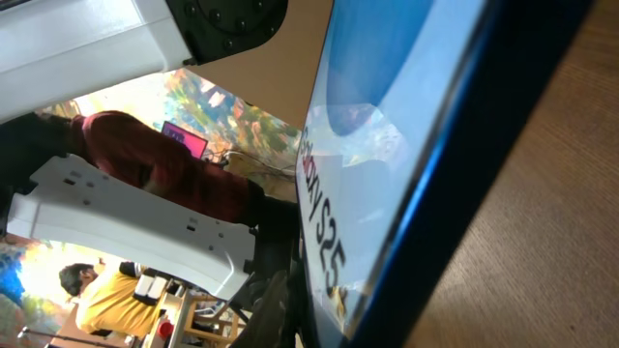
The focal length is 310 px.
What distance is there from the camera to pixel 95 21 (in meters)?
0.18

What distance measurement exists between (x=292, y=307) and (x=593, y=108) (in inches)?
11.95

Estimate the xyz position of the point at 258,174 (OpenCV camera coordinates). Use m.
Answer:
(-0.392, 0.008, 2.576)

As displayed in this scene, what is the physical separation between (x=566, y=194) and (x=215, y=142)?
8.814 feet

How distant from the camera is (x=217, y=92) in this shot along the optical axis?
99.23 inches

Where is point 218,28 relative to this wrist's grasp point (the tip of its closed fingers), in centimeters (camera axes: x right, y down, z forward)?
(-4.9, -11.6, 7.9)

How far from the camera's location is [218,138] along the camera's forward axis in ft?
8.89

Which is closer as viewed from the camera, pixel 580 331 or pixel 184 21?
pixel 184 21

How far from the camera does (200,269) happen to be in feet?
0.96

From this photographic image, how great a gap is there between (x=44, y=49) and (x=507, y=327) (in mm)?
375

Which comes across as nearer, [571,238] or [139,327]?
[571,238]

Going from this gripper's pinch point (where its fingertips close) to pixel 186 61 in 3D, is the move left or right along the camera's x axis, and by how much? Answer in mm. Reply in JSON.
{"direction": "left", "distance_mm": 70}

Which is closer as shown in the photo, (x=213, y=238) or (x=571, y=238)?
(x=571, y=238)

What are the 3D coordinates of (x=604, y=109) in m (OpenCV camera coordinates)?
(0.233, -0.050, 0.244)

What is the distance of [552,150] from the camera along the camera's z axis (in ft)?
0.87

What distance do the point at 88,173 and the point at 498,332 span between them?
14.36 inches

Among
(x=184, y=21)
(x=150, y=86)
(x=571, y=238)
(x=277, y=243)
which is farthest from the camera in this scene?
(x=150, y=86)

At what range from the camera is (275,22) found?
175mm

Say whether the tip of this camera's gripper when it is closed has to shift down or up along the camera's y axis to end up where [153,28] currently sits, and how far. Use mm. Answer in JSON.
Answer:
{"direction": "up", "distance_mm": 117}

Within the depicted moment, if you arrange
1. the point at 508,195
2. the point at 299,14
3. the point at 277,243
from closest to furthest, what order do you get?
the point at 508,195 < the point at 277,243 < the point at 299,14

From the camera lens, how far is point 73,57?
0.19 meters

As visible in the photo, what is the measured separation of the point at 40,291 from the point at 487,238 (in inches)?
176.99

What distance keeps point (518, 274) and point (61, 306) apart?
4510 mm

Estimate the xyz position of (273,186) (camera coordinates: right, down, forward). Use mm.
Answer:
(-280, 106, 2635)

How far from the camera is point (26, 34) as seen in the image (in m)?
0.19

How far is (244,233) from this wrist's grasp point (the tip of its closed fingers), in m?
0.24

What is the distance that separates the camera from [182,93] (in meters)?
2.48
